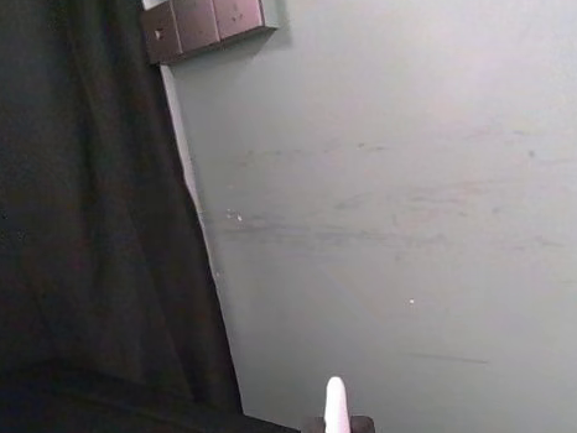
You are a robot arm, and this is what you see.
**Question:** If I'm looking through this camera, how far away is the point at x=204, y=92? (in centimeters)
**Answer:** 88.6 cm

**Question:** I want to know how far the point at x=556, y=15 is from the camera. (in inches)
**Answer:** 21.8 in

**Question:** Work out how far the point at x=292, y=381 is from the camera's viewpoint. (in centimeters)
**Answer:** 92.9 cm

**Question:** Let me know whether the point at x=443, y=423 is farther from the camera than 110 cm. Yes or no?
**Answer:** no

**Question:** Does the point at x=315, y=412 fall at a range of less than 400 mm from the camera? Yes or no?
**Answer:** no

